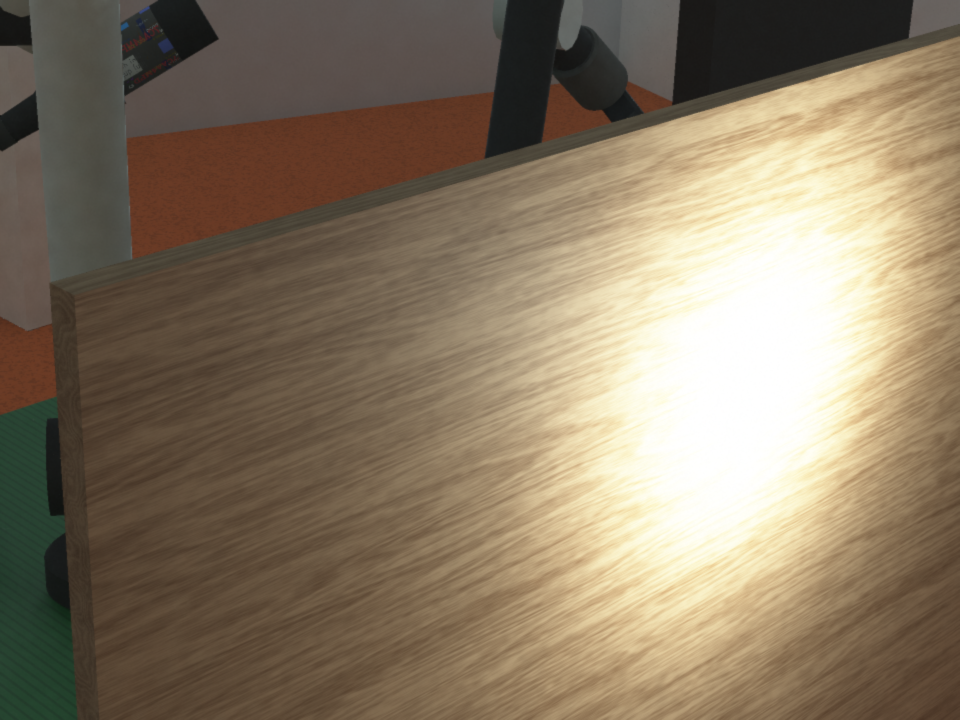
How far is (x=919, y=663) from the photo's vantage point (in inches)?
64.31

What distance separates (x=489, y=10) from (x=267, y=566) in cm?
471.2

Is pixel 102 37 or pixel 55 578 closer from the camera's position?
pixel 102 37

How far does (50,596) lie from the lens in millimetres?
1632

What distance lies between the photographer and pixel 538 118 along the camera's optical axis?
1.677m

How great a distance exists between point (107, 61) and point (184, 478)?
20.96 inches

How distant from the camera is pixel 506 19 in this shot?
167.1 cm

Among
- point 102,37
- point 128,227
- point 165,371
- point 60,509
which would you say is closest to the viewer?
point 165,371

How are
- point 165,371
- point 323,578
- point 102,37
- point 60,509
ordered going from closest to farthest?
point 165,371, point 323,578, point 102,37, point 60,509

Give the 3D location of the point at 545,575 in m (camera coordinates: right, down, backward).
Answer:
(0.041, 0.135, -1.195)

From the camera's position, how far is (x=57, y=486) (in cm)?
156.9

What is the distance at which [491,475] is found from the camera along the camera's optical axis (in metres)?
1.124

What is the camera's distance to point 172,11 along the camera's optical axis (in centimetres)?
177.6

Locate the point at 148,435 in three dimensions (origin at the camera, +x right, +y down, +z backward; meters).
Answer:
(-0.160, 0.037, -0.921)

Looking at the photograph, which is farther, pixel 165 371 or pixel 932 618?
pixel 932 618

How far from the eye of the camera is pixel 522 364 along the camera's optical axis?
111.2 cm

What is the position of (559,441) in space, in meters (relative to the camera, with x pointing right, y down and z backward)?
(0.049, 0.050, -1.162)

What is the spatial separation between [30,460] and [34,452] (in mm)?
17

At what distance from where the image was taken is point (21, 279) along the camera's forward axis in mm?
3903

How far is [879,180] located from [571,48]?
0.583 meters

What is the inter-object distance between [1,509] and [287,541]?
83.8 centimetres

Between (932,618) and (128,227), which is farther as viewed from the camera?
(932,618)

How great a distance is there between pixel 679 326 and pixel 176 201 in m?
3.625
